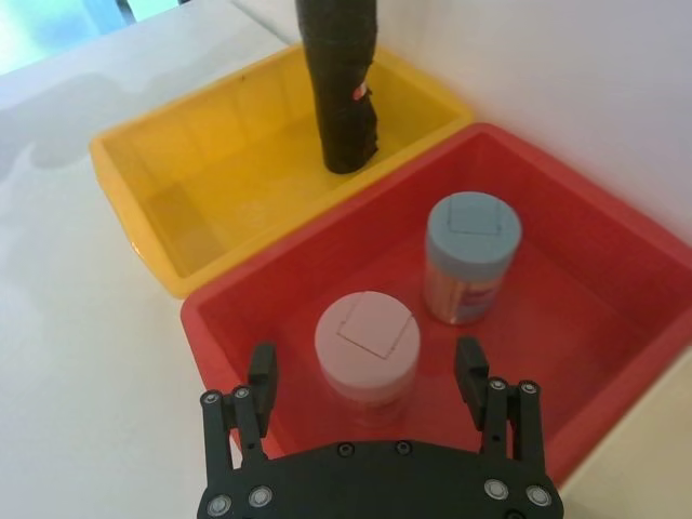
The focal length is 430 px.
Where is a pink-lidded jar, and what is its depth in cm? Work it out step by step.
Position in the image: (368, 341)
Opposite edges: (316, 350), (415, 365)
Apparent size = sqrt((415 - 316)^2 + (365 - 350)^2) = 100 px
Physical size: about 4.6 cm
Distance = focal length * physical size / apparent size = 430 * 4.6 / 100 = 19.8 cm
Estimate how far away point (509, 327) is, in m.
0.28
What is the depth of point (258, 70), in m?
0.36
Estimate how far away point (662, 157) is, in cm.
23.6
